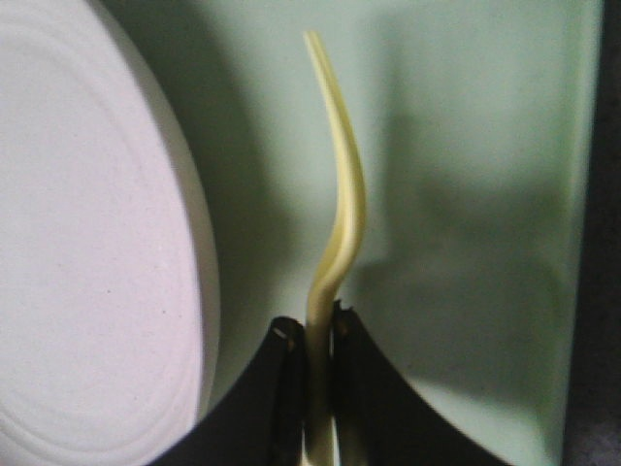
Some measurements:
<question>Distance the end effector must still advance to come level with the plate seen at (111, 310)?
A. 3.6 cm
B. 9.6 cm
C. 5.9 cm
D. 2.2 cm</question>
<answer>C.</answer>
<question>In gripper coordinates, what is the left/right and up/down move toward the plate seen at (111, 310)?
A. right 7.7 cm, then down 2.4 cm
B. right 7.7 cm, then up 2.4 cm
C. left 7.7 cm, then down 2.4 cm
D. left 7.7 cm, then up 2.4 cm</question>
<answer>C.</answer>
